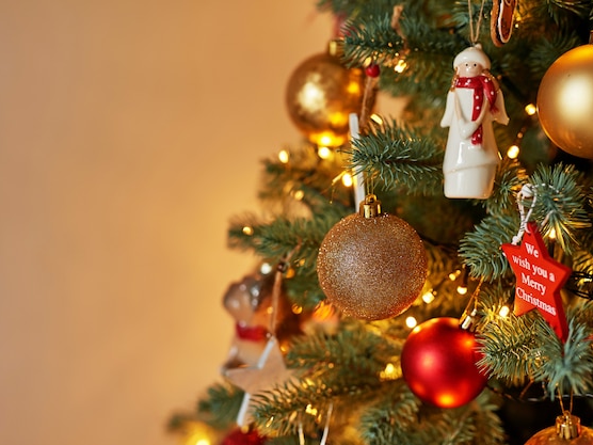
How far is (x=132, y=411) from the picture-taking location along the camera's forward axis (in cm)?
127

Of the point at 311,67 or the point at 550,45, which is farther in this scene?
the point at 311,67

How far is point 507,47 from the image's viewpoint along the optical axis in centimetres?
66

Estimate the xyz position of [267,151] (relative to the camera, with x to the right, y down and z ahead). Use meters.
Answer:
(-0.06, -0.14, 1.33)

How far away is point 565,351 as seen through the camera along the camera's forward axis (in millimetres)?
444

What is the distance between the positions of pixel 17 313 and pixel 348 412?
659mm

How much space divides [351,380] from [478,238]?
23cm

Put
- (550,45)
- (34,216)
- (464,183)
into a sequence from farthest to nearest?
(34,216) > (550,45) > (464,183)

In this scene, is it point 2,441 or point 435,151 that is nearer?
point 435,151

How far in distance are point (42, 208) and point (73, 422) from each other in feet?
1.23

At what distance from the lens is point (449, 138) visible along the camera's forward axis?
547mm

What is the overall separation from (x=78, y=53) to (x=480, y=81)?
0.80m

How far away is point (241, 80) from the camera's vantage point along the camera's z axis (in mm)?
1293

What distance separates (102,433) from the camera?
4.04 feet

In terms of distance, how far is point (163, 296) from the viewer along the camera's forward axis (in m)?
1.27

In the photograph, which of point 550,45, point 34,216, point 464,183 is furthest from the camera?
point 34,216

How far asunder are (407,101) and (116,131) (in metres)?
0.55

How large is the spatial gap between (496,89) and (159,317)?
2.89ft

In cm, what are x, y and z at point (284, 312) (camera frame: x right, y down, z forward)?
(-1, 11, 82)

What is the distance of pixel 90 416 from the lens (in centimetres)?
122

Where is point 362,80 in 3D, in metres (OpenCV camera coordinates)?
(0.07, -0.16, 0.79)

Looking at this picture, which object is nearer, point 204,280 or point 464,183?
point 464,183

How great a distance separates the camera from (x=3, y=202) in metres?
1.10
